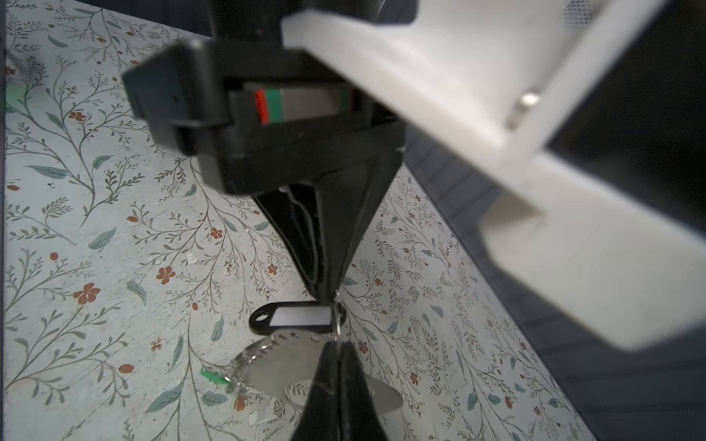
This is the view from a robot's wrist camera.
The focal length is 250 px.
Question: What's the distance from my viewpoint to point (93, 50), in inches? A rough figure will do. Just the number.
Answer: 16

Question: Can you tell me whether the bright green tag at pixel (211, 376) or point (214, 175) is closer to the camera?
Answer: point (214, 175)

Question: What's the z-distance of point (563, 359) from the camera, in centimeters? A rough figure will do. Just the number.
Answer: 52

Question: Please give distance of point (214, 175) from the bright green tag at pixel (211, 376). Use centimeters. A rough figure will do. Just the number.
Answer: 27

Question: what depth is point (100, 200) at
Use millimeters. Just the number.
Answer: 291

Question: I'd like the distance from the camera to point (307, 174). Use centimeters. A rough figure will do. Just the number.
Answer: 7

